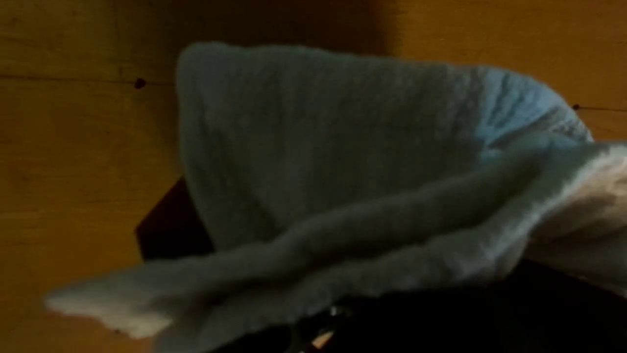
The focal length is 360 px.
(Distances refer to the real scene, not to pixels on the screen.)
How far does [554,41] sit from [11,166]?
1.136 feet

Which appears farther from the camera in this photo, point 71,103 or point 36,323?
point 36,323

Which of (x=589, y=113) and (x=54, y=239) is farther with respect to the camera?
(x=589, y=113)

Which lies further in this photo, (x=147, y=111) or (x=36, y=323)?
(x=36, y=323)

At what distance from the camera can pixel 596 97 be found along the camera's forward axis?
0.25 m

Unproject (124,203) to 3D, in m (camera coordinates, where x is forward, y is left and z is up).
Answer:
(0.224, 0.119, -0.015)

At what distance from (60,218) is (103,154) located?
0.05 metres

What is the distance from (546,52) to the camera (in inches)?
9.45

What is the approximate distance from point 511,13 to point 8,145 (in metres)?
0.31

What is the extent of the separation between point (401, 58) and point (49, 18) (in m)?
0.20

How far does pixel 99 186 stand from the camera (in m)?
0.22

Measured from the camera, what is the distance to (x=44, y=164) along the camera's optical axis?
0.690 feet

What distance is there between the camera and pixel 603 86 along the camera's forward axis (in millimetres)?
252

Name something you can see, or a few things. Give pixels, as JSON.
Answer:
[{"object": "towel", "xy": [333, 133]}]

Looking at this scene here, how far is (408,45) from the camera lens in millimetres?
225

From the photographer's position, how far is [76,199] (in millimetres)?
219

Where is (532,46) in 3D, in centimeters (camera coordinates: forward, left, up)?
(23.8, -14.3, 8.8)

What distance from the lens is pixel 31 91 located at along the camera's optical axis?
19.9cm
